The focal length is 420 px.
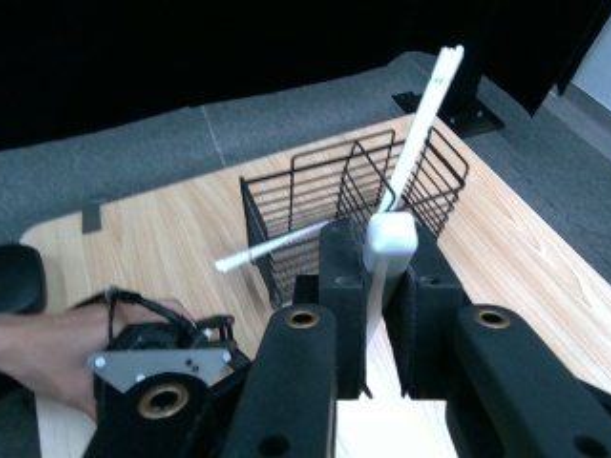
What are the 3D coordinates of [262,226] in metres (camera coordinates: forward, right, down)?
(0.346, -0.035, -0.002)

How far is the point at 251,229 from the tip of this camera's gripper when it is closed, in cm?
32.6

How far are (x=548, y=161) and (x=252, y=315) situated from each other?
1.498 m

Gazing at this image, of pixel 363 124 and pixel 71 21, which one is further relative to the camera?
pixel 363 124

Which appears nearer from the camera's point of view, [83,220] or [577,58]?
[83,220]

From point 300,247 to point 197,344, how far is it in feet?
0.638

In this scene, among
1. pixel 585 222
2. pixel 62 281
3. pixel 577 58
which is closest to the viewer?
pixel 62 281

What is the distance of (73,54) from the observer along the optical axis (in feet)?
3.484

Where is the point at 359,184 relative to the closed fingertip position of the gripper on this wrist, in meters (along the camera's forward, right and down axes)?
(0.450, 0.059, -0.067)

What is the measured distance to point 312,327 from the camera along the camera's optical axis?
6.8 centimetres

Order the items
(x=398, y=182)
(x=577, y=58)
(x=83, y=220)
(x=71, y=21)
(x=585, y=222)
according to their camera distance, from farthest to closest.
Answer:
(x=577, y=58), (x=585, y=222), (x=71, y=21), (x=83, y=220), (x=398, y=182)

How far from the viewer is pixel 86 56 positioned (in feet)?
3.543

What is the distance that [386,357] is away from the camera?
41.4cm

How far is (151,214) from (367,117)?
1307mm

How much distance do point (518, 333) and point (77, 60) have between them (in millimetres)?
1261

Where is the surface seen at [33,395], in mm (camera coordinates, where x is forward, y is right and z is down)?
(486, -305, 188)

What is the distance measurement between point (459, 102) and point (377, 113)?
325 mm

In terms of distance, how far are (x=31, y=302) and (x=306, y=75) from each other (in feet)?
4.016

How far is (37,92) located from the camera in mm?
1097

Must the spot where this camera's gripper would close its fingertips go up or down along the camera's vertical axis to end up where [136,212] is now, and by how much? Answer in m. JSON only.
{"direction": "up", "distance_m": 0.026}

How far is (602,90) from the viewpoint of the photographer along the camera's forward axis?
1605 millimetres

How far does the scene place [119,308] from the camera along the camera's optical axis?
13.03 inches

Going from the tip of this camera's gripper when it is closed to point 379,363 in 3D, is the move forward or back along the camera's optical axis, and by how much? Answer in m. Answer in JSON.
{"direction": "forward", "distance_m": 0.299}

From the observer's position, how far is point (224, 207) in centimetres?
53.5

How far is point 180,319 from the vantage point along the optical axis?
0.326 meters

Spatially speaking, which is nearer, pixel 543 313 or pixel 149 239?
pixel 543 313

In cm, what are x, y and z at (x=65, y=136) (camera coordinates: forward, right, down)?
(123.3, -68.5, -26.6)
